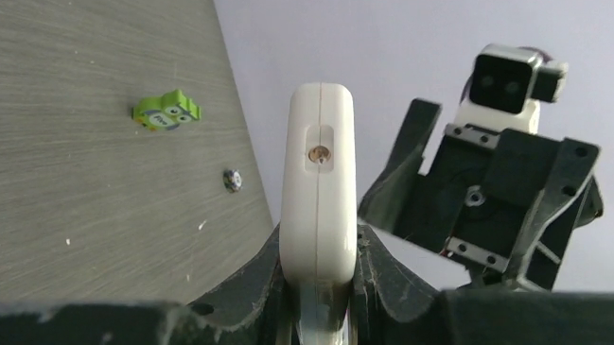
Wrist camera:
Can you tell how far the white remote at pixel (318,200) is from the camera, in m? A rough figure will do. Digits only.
0.10
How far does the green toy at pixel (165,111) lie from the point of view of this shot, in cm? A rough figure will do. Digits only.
49
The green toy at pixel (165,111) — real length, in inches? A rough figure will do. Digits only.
3
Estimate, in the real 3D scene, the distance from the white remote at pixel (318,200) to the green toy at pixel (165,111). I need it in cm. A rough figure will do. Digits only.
45
